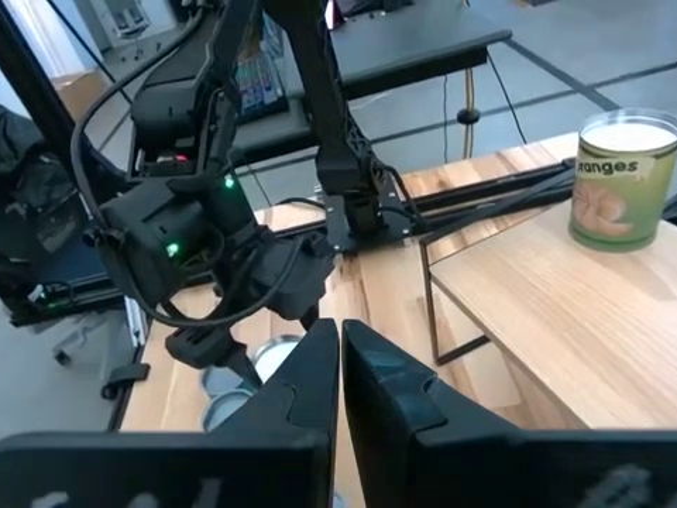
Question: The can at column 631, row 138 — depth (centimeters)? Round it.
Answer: around 35 centimeters

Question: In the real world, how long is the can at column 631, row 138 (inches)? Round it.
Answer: around 5 inches

